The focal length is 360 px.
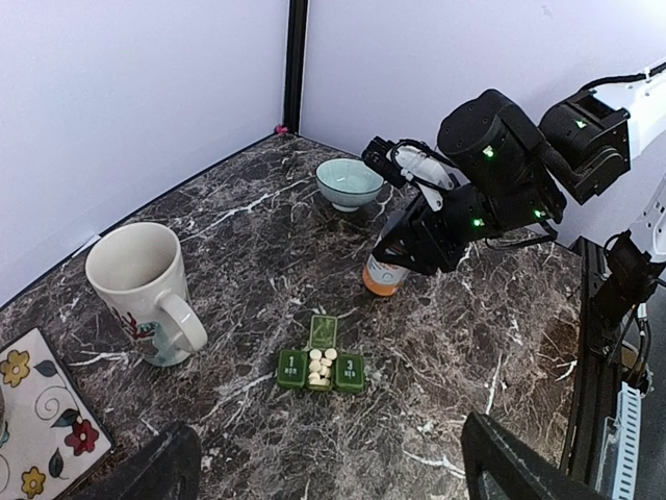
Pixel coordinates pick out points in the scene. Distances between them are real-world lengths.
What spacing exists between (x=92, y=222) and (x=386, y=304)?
0.47 meters

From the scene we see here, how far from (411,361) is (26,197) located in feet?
1.83

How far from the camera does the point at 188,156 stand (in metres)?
0.64

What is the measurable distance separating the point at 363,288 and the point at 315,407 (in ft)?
0.59

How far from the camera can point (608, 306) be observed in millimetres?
422

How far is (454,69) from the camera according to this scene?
594 millimetres

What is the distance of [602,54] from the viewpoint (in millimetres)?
414

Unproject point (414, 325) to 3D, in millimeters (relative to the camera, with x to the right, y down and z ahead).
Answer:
(113, 92, 429)

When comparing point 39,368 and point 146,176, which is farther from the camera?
point 146,176

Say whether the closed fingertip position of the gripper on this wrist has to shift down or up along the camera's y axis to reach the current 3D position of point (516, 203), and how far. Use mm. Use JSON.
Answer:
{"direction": "up", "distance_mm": 94}

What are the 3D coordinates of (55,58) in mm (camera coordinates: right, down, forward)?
(-354, -254, 331)

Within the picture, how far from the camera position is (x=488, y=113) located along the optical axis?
0.23 metres

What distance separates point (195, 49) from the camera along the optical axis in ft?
1.74

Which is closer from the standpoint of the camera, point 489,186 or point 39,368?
point 489,186

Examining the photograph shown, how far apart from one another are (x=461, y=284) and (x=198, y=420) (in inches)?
15.16

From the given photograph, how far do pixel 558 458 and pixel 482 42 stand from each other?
65.9cm

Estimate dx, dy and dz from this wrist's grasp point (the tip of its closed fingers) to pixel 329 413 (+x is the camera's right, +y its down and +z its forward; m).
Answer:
(0.003, 0.110, 0.246)

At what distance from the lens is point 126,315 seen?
0.28 m

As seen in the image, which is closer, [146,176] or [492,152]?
[492,152]

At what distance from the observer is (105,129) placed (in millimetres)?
454

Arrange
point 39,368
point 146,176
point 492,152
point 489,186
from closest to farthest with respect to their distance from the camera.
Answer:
point 492,152, point 489,186, point 39,368, point 146,176

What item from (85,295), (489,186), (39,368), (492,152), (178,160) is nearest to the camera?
(492,152)

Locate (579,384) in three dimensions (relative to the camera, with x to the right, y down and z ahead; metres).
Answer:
(0.336, 0.176, 0.366)

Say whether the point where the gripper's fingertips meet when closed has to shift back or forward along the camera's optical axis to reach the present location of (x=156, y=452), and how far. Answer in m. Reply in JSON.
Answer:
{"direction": "back", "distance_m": 0.021}

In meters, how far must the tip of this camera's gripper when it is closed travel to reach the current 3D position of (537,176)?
0.26

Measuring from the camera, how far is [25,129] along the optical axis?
0.34 metres

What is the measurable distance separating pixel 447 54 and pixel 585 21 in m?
0.27
